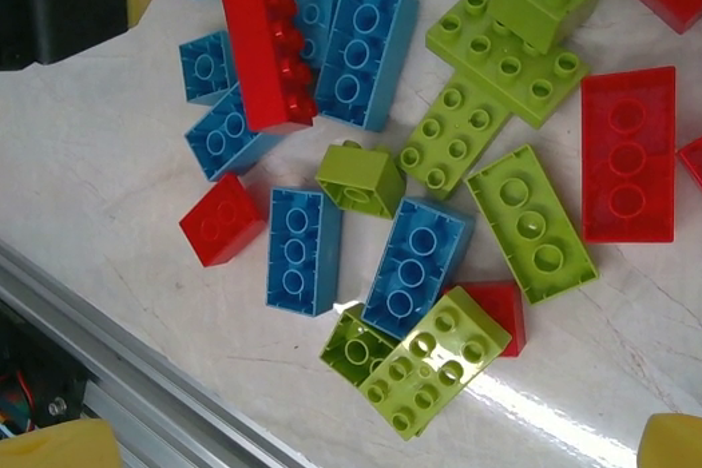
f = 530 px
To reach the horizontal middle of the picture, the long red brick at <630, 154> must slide left.
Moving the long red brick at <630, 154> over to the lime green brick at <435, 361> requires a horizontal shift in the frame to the left.
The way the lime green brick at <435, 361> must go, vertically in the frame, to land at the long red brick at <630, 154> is up.
